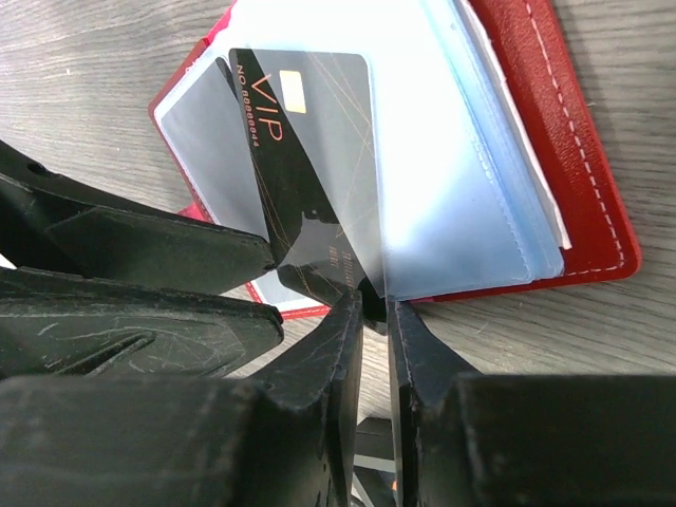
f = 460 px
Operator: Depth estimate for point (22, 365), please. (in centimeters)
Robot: 12.7
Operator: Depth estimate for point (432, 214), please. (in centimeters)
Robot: 11.4
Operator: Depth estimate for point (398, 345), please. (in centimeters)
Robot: 10.0
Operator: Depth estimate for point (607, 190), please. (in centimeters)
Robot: 8.7
